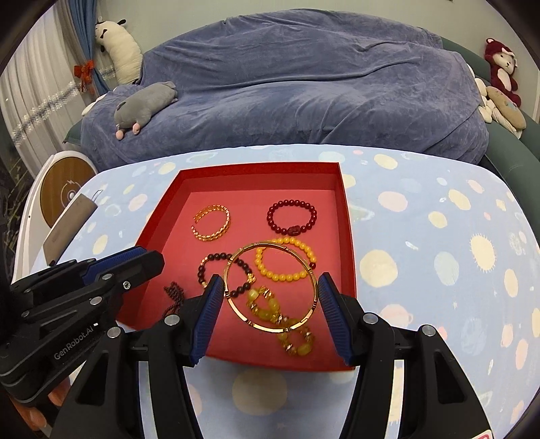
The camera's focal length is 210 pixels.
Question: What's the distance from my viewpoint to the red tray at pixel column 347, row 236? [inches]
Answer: roughly 7.8 inches

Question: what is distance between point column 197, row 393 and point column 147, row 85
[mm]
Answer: roughly 1745 millimetres

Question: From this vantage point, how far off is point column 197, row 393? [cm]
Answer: roughly 15.0 centimetres

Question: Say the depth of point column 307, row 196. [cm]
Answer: roughly 29.4 centimetres

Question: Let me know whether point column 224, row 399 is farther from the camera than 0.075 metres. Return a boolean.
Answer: true

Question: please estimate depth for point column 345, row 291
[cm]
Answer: roughly 18.6 centimetres

